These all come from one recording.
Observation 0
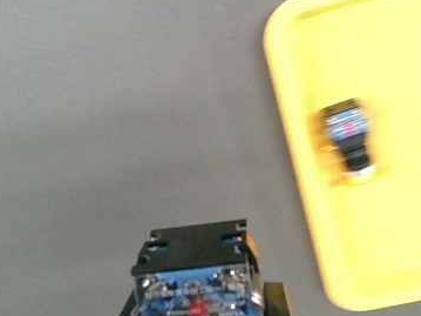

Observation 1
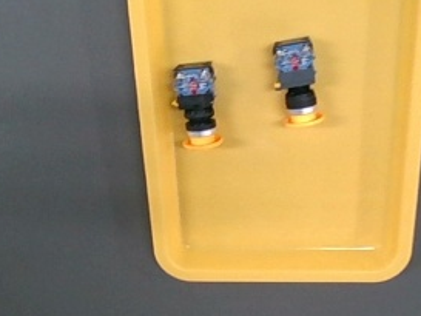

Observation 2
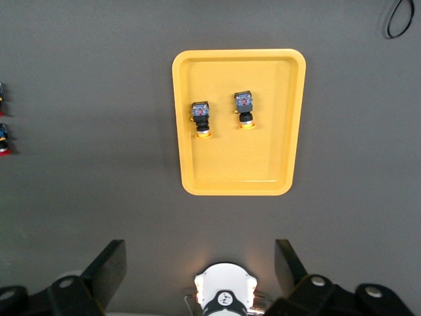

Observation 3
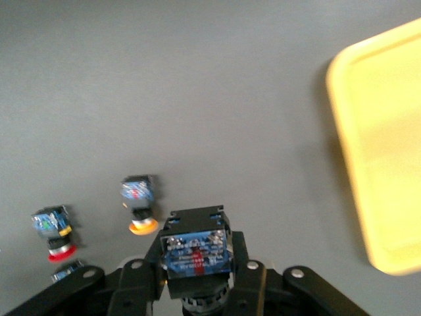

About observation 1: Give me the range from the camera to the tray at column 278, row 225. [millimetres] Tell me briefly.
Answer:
It's roughly 628 millimetres from the lens.
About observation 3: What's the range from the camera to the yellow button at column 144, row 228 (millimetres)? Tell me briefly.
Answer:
363 millimetres.
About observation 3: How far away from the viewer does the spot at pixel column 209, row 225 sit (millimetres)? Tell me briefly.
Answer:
Close to 135 millimetres.
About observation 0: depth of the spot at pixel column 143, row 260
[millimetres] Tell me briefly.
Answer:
The depth is 132 millimetres.
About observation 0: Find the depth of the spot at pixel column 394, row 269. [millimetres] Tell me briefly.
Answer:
Depth: 489 millimetres.
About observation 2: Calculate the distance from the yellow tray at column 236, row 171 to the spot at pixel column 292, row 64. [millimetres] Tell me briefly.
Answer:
Close to 272 millimetres.
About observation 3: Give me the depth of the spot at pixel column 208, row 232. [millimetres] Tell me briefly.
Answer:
It's 128 millimetres away.
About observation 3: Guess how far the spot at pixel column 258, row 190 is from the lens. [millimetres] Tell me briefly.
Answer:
About 369 millimetres from the camera.
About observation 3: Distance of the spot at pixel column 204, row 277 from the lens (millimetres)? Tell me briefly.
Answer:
I'd say 133 millimetres.
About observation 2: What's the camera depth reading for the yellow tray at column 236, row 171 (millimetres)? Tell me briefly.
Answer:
I'd estimate 633 millimetres.
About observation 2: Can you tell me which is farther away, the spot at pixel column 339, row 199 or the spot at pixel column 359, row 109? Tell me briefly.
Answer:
The spot at pixel column 339, row 199 is the more distant one.
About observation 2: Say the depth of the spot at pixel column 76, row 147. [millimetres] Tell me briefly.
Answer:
628 millimetres.
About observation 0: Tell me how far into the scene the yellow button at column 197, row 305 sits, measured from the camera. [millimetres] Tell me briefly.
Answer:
The camera is 122 millimetres from the yellow button at column 197, row 305.
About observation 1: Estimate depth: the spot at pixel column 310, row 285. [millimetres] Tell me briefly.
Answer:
Roughly 651 millimetres from the viewpoint.
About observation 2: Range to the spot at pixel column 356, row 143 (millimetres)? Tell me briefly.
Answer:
The depth is 590 millimetres.
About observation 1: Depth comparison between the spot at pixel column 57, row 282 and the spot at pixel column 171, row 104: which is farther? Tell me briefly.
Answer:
The spot at pixel column 57, row 282, I'd say.
